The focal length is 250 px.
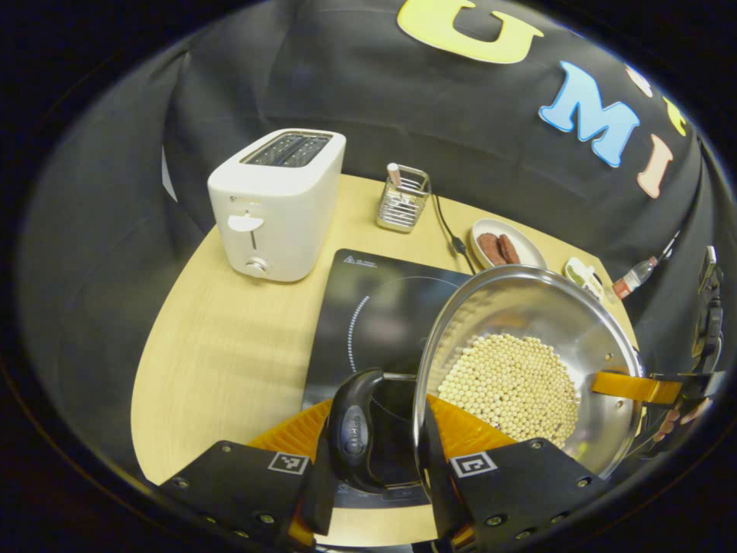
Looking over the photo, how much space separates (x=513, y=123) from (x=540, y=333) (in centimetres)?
44.8

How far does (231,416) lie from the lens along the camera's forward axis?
0.519 ft

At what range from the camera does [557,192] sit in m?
0.447

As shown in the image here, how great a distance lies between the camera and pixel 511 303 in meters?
0.212

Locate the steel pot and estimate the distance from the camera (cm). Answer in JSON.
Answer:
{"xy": [530, 362], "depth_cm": 20.1}

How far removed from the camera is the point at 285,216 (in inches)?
7.35

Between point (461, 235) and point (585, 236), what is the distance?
556 mm

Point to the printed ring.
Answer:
[353,323]

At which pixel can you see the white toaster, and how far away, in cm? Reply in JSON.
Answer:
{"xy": [275, 203], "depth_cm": 17.4}

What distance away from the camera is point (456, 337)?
190 millimetres

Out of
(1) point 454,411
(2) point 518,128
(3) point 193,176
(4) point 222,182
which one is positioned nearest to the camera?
(1) point 454,411

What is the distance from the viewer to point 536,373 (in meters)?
0.192

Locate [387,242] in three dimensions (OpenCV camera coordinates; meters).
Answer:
(0.026, -0.055, 0.341)

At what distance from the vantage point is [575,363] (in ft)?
0.653

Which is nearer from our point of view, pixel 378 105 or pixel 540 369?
pixel 540 369

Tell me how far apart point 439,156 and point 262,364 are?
0.502 metres

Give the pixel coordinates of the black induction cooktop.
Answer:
(384,308)

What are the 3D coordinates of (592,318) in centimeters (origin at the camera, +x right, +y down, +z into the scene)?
(25.7, 5.3, 19.0)

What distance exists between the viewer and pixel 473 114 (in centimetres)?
34.1

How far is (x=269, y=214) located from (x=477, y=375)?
0.775ft

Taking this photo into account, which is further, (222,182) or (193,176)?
(193,176)
